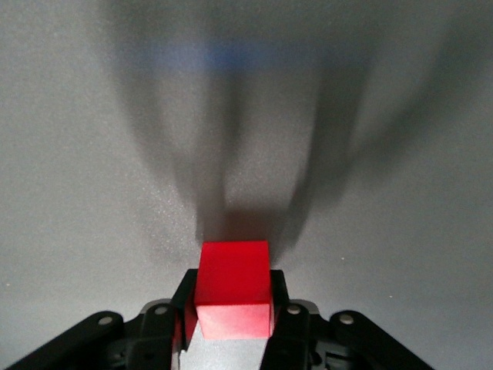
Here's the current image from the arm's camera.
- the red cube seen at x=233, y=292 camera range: 13.3 cm.
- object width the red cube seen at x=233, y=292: 3.4 cm.
